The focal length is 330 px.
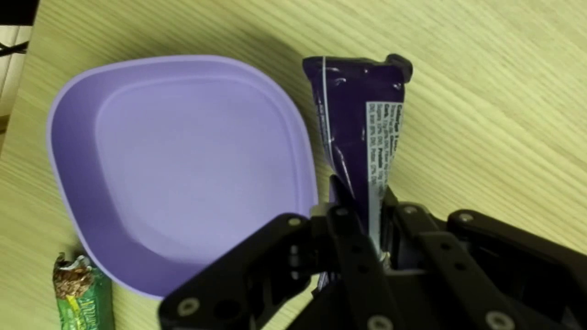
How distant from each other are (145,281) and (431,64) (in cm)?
26.6

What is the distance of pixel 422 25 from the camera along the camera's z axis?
8.08 inches

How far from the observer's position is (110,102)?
0.244 metres

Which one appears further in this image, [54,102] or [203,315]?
[54,102]

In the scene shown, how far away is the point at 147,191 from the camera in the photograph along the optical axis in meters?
0.269

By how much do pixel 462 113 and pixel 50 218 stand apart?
0.340 meters

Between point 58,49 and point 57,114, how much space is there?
0.051 metres

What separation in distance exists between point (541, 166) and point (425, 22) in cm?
12.6

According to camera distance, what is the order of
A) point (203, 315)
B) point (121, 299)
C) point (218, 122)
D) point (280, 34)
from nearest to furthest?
1. point (203, 315)
2. point (280, 34)
3. point (218, 122)
4. point (121, 299)

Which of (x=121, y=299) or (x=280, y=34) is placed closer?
(x=280, y=34)

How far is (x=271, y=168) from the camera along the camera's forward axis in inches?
9.77

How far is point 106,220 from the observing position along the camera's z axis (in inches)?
10.59

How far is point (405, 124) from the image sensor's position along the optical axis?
0.747 ft

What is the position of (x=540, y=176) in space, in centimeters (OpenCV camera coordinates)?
(16.7, 1.1, 22.9)

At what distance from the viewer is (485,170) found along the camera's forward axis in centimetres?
23.2

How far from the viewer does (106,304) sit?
30.2 centimetres

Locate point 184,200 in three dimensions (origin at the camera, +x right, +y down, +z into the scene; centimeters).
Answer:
(-8.9, 3.1, 26.7)

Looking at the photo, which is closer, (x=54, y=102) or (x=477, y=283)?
(x=477, y=283)

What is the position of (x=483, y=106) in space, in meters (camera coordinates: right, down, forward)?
(0.121, -0.036, 0.218)

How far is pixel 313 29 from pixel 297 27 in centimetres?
1.0

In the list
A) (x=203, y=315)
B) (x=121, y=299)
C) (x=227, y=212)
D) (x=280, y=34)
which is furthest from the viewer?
(x=121, y=299)

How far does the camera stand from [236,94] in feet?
0.755
